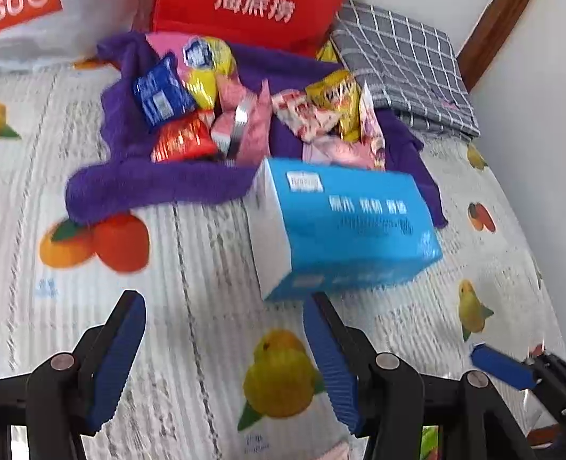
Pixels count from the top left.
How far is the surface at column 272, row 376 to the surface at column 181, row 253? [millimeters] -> 109
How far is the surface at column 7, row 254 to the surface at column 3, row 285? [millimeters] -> 24
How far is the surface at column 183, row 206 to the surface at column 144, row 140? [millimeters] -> 64
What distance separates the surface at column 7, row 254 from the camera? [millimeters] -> 168
